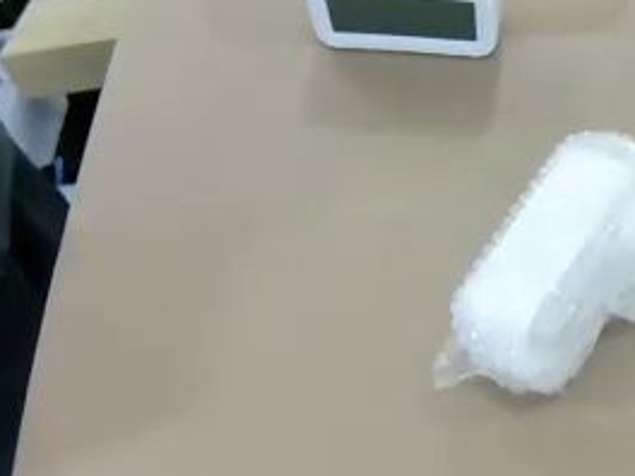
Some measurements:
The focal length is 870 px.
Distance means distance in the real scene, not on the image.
Query: Estimate the distance that separates point x=184, y=90 and point x=1, y=407.
Result: Approximately 386 mm.
Query: Taking depth into account, what's the distance between point x=398, y=373 and point x=597, y=191?
Result: Approximately 163 mm.
Query: Can you tell me whether point x=1, y=407 or point x=609, y=205 is closer to the camera?
Result: Point x=609, y=205.
Query: Can you estimate how far point x=340, y=349 is from point x=609, y=205?
Result: Approximately 188 mm.
